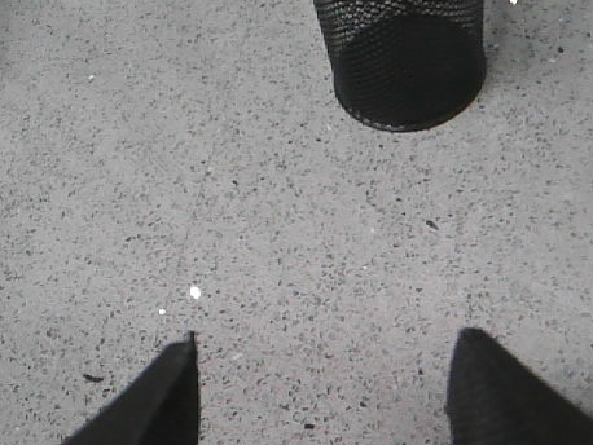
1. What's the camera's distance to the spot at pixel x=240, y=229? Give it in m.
The depth is 0.319 meters.
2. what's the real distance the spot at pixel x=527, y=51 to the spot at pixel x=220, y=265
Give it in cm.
Roughly 19.5 centimeters in a straight line.
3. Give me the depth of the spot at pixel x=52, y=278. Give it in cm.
It's roughly 33.0 centimeters from the lens.
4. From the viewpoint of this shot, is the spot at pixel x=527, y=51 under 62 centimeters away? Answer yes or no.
yes
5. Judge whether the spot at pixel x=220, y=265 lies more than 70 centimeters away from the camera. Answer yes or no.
no
